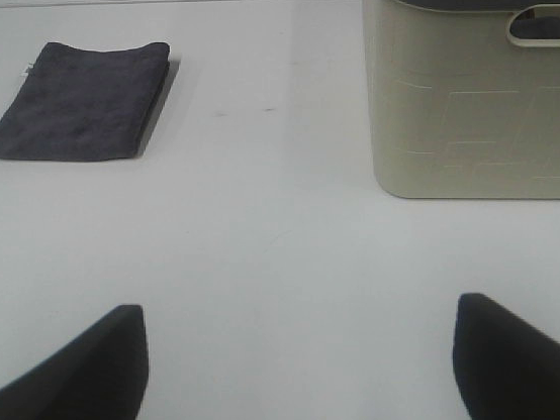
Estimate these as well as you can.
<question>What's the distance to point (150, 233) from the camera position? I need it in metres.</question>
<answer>0.449 metres.</answer>
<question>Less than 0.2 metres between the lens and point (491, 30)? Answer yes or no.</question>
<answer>No.</answer>
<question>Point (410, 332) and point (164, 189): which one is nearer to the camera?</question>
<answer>Point (410, 332).</answer>
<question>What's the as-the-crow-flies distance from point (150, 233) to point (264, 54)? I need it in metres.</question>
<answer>0.281 metres.</answer>
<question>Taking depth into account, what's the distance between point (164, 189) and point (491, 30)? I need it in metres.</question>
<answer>0.309 metres.</answer>
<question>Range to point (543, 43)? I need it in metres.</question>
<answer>0.311 metres.</answer>
